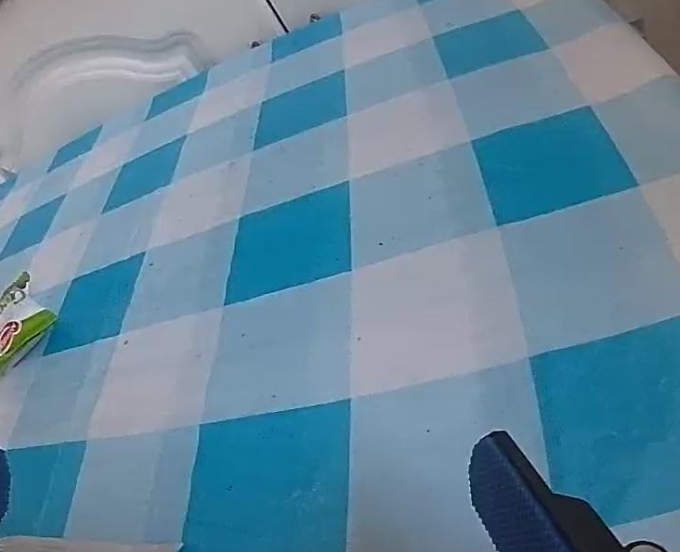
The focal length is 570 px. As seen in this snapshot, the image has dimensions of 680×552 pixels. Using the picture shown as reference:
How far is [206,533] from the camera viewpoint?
16.4cm

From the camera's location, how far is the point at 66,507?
0.191 metres

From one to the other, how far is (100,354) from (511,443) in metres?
0.201

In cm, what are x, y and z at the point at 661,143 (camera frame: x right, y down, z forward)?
(12.6, -5.0, 19.2)

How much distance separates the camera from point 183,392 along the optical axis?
0.687 feet

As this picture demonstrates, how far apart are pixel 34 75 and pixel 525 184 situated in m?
0.431

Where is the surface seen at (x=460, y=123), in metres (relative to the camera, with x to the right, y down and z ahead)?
(0.056, -0.068, 0.251)

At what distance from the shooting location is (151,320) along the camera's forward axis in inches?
9.76

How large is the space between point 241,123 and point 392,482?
0.252 metres

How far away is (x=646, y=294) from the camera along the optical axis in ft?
0.519

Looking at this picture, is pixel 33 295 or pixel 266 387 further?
pixel 33 295

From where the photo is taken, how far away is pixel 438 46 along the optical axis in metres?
0.307

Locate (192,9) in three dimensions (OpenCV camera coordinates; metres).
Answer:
(-0.109, -0.212, 0.406)

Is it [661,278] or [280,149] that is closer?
[661,278]

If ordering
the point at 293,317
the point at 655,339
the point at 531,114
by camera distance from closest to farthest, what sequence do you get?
the point at 655,339 → the point at 293,317 → the point at 531,114

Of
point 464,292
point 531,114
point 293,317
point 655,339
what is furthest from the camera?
point 531,114

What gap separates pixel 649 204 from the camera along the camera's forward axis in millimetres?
178

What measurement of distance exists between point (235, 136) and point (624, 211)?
0.748 ft

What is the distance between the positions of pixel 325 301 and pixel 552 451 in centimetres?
10.2

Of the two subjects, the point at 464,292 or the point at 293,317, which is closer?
the point at 464,292

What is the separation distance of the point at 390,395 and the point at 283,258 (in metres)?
0.087

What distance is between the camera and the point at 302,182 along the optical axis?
0.888 ft

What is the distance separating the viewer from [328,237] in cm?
23.6
